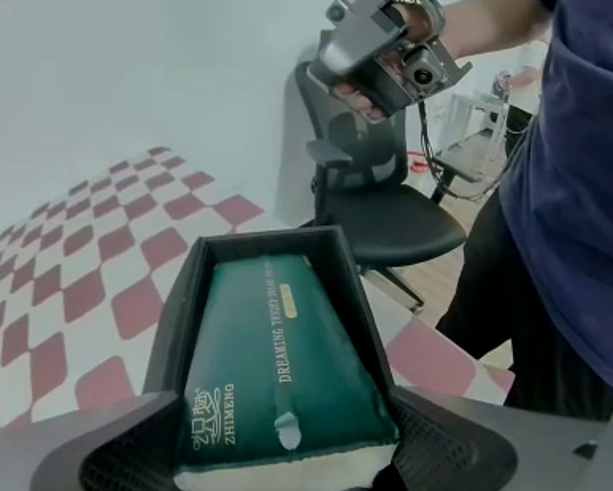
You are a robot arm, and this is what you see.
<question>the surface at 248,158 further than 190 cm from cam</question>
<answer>nope</answer>
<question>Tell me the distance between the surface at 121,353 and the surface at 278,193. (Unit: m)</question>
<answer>approx. 1.089 m</answer>
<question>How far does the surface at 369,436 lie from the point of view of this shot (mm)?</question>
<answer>approx. 62 mm</answer>
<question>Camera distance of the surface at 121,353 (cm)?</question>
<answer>approx. 19.8 cm</answer>
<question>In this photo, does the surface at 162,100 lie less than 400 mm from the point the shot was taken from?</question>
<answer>nope</answer>
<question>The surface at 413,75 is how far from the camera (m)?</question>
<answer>approx. 0.216 m</answer>
